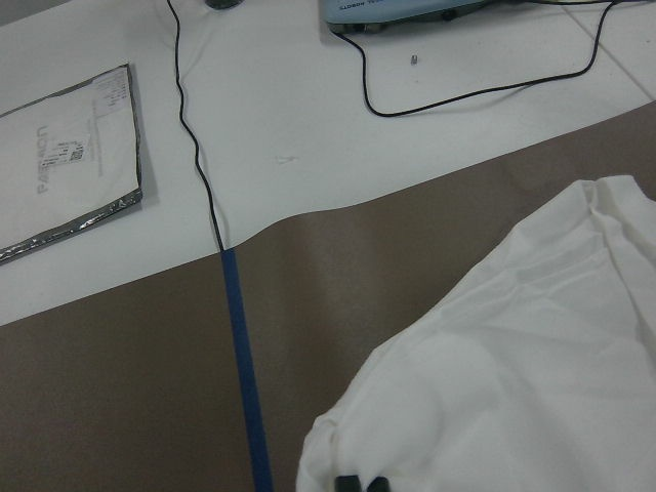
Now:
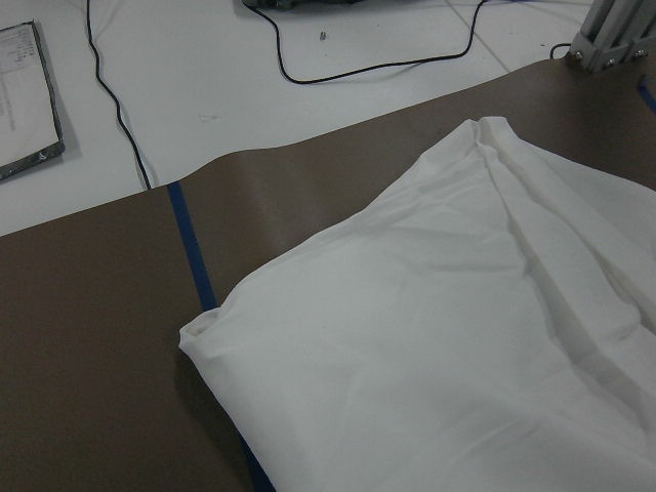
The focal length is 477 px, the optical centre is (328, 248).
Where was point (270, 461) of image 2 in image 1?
out of view
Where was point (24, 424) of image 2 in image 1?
out of view
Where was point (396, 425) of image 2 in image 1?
out of view
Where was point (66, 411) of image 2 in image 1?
out of view
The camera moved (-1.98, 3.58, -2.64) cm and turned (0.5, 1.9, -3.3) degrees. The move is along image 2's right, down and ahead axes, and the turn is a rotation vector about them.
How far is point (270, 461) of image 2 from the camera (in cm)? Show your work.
Match in image 1: out of view, so can't triangulate
Depth ≈ 25.5 cm
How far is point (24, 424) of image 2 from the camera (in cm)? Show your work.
Match in image 1: out of view, so can't triangulate
Depth ≈ 28.6 cm
